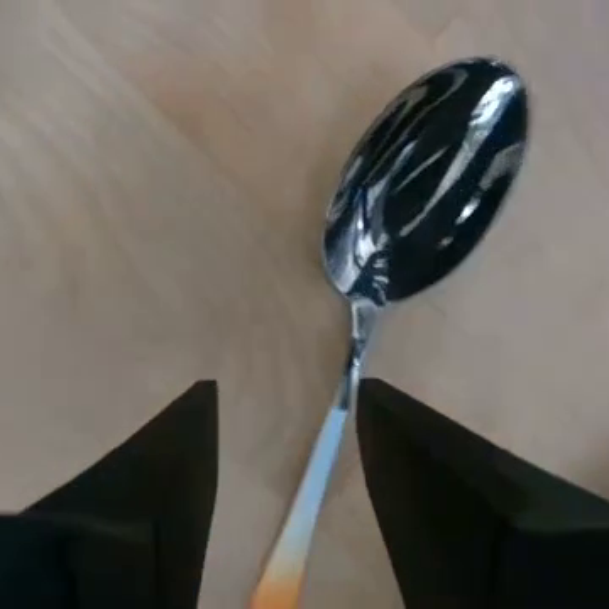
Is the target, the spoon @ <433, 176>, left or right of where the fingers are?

Right.

